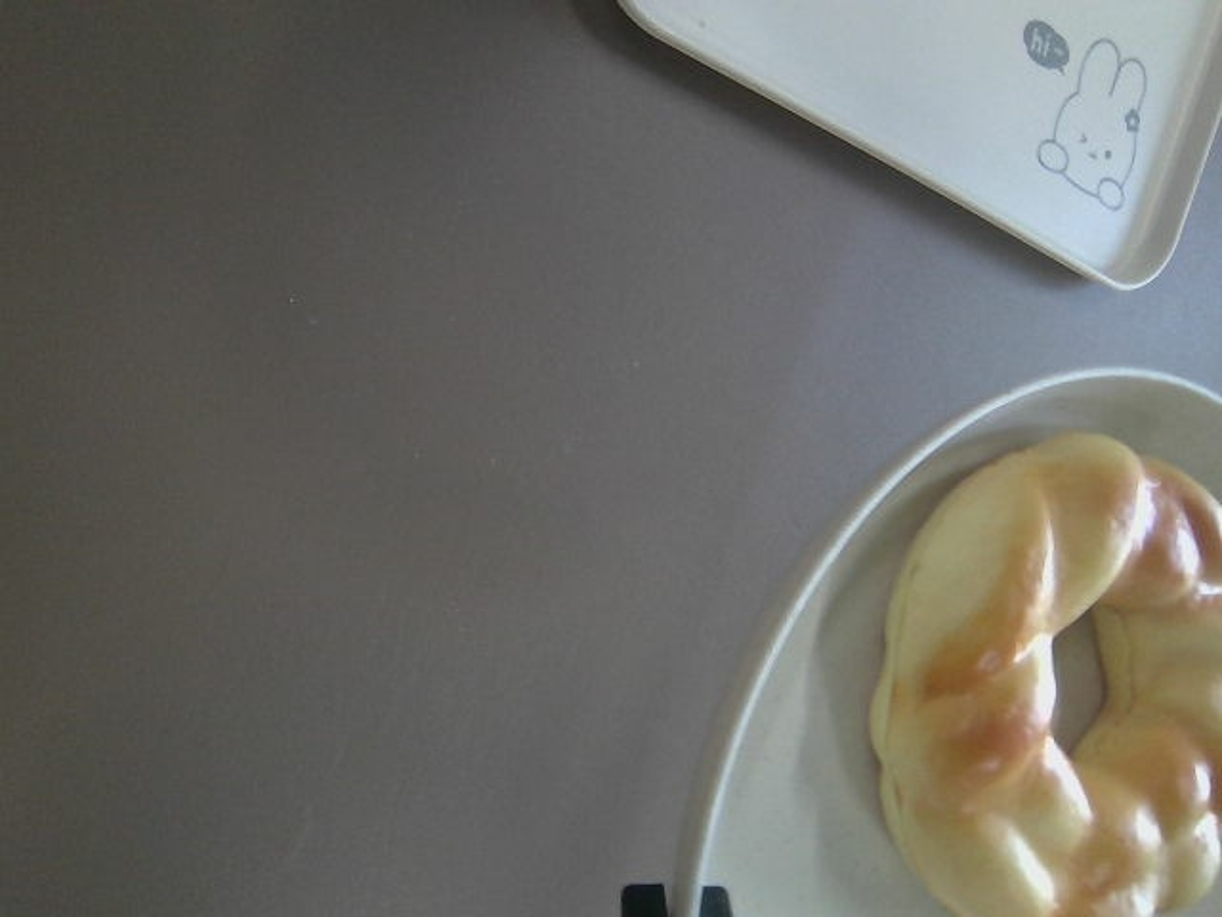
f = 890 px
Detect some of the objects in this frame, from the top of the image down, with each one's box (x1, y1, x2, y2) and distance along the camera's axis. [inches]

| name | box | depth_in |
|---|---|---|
| white rectangular tray | [621, 0, 1222, 288] | 15.2 |
| braided bread ring | [871, 434, 1222, 917] | 6.7 |

